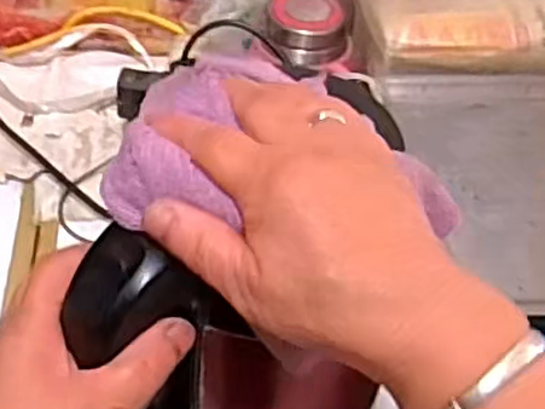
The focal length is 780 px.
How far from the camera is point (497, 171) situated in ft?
1.934

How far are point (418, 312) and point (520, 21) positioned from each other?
483mm

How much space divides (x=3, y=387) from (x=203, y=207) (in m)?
0.108

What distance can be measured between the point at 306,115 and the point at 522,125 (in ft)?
1.144

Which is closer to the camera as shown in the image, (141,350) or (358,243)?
(358,243)

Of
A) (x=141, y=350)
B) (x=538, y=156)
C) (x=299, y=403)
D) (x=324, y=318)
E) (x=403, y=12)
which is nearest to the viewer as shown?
(x=324, y=318)

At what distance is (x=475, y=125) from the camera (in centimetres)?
62.0

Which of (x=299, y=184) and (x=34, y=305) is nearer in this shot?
(x=299, y=184)

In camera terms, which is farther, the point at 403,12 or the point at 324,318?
the point at 403,12

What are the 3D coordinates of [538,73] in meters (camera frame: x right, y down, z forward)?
(0.228, -0.114, 0.684)

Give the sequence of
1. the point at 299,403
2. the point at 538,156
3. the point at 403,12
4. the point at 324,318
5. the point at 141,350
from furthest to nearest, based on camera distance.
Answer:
the point at 403,12 → the point at 538,156 → the point at 299,403 → the point at 141,350 → the point at 324,318

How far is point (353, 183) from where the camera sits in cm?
29.5

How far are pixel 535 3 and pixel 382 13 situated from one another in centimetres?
14.2

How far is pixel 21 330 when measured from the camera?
1.043ft

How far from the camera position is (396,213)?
296 mm

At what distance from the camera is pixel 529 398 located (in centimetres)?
27.6

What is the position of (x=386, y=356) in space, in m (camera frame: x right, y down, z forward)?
(0.038, 0.051, 0.273)

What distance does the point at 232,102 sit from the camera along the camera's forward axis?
32.9 cm

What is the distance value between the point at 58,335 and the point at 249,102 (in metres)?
0.123

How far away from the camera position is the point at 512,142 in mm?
607

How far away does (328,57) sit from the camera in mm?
724

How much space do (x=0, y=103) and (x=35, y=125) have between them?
0.155ft

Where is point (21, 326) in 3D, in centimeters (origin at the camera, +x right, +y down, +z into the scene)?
(-10.3, 4.9, 31.9)
